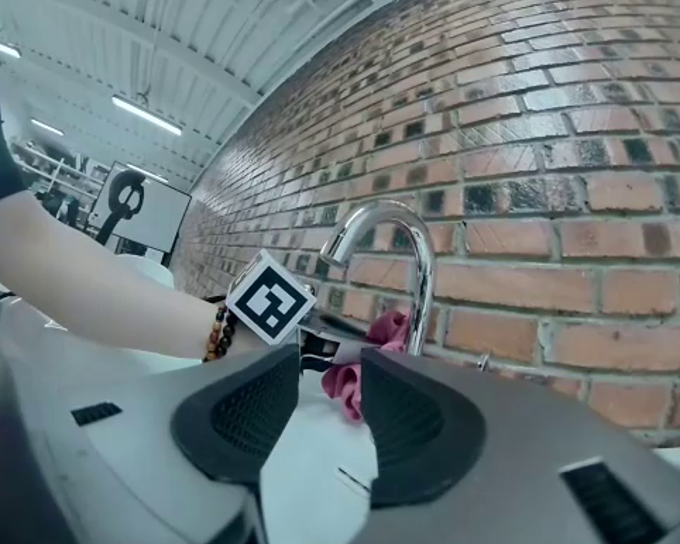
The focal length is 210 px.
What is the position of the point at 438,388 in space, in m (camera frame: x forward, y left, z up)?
(0.070, -0.035, -0.043)

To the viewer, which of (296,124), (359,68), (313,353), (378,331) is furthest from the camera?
(296,124)

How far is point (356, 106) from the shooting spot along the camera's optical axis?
1.704 ft

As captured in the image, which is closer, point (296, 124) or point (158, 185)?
point (296, 124)

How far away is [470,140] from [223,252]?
104.6 cm

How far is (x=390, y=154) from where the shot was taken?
0.40 m

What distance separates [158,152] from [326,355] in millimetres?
5459

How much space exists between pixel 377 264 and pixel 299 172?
0.45 metres

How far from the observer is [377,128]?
0.44 metres

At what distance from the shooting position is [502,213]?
0.797 feet

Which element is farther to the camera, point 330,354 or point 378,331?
point 378,331

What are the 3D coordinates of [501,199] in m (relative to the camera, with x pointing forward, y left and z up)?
(0.246, -0.228, 0.096)

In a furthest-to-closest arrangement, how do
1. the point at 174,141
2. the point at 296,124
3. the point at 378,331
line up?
the point at 174,141
the point at 296,124
the point at 378,331

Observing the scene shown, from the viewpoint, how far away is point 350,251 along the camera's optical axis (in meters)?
0.15

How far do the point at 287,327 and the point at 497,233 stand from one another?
0.933ft

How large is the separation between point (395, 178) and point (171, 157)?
5.26 metres

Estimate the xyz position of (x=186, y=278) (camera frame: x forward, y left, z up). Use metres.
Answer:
(1.505, 1.238, -0.079)

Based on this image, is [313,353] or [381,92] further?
[381,92]

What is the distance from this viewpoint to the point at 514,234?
23.0 cm

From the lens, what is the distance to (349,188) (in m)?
0.46

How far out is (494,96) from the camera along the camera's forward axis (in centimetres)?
25.6

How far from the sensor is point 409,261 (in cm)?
32.7

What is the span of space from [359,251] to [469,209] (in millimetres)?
204
